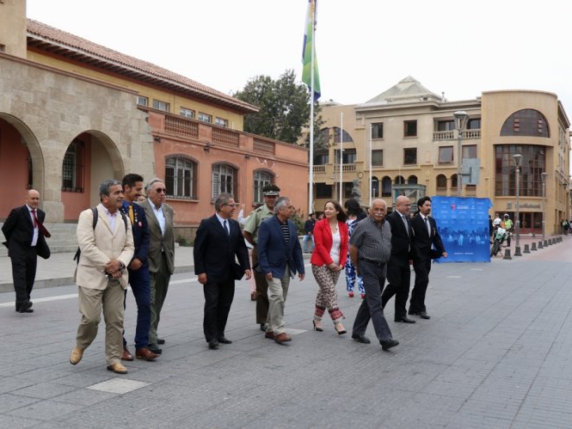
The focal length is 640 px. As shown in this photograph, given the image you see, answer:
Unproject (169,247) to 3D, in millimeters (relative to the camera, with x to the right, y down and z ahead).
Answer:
(-1281, 361, 7115)

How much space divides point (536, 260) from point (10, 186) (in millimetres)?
19249

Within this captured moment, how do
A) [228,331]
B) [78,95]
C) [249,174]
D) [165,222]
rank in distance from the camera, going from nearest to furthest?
[165,222], [228,331], [78,95], [249,174]

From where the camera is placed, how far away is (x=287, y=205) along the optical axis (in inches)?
312

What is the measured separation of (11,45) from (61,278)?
1219cm

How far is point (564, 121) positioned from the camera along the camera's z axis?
74.1m

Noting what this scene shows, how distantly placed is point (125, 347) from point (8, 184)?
17.6 metres

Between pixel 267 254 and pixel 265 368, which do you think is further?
pixel 267 254

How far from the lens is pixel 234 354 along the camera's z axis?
6.99 meters

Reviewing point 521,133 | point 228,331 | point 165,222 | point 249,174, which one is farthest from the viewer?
point 521,133

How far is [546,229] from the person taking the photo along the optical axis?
6390cm

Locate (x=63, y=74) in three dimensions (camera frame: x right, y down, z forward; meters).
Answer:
(-7.56, -4.76, 21.94)

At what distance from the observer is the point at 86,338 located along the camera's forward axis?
237 inches

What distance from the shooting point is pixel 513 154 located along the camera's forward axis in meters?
61.5

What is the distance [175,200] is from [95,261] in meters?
21.6

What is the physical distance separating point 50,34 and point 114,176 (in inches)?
245

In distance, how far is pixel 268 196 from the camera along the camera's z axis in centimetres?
856

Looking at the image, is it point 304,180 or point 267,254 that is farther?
point 304,180

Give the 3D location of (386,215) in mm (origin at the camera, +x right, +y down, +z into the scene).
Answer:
(1339, 11, 8534)

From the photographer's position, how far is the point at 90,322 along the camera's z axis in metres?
5.93

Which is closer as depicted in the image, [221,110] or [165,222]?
[165,222]

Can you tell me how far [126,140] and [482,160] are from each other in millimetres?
43721

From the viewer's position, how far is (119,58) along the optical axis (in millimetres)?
28889
